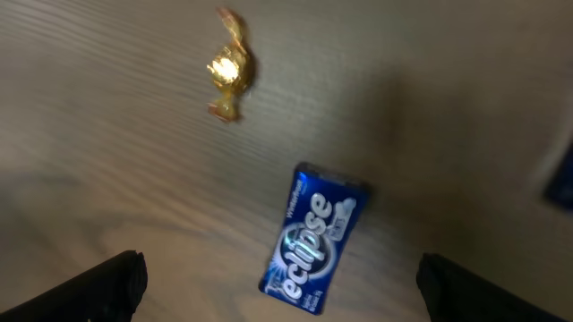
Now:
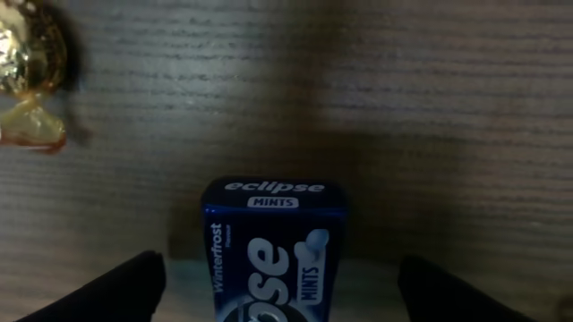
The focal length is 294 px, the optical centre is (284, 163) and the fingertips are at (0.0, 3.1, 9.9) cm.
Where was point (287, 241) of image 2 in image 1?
[333, 199]
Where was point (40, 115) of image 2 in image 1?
[230, 104]
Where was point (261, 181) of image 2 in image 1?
[326, 170]
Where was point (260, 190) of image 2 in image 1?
[326, 173]
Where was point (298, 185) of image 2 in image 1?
[347, 177]
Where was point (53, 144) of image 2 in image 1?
[228, 119]
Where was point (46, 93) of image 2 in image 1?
[236, 94]
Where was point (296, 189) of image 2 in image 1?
[345, 178]
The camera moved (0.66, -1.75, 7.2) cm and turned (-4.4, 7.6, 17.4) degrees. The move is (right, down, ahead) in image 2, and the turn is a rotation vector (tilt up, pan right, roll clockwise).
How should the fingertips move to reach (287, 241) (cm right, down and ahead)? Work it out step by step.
Same point in image 1: (333, 199)
Lens distortion: small
With the camera's turn undone = (333, 199) rotated by (4.4, -7.6, -17.4) degrees = (299, 166)
Parallax in y = 166 - 241 = -75 px
Pixels from centre = 166 - 163 = 3 px
Depth = (focal length * move down - pixels from centre * move ahead) / parallax = (294 * (-1.75) - 3 * 7.2) / (-75) = (-514.5 - 21.6) / (-75) = -536.1 / (-75) = 7.1 cm
Right of the camera = (x - centre x) * depth / focal length = (287 - 284) * 7.1 / 294 = 0.1 cm
Down from the camera = (y - centre y) * depth / focal length = (241 - 163) * 7.1 / 294 = 1.9 cm
Offset = (right, down, depth) - fingertips = (0.1, 1.9, 7.1) - (0.0, 3.1, 9.9) = (0.1, -1.2, -2.8) cm
Between the fingers? no
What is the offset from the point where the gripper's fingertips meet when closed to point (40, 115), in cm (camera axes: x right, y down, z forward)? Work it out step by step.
Same point in image 1: (230, 104)
Lens distortion: small
With the camera's turn undone = (230, 104) rotated by (4.4, -7.6, -17.4) degrees = (168, 104)
Parallax in x = 168 - 40 = 128 px
Pixels from centre = 168 - 284 = -116 px
Depth = (focal length * move right - pixels from centre * move ahead) / parallax = (294 * 0.66 - (-116) * 7.2) / 128 = (194.04 - (-835.2)) / 128 = 1029.24 / 128 = 8.0 cm
Right of the camera = (x - centre x) * depth / focal length = (40 - 284) * 8.0 / 294 = -6.6 cm
Down from the camera = (y - centre y) * depth / focal length = (115 - 163) * 8.0 / 294 = -1.3 cm
Offset = (right, down, depth) - fingertips = (-6.6, -1.3, 8.0) - (0.0, 3.1, 9.9) = (-6.6, -4.4, -1.9) cm
Between the fingers? no
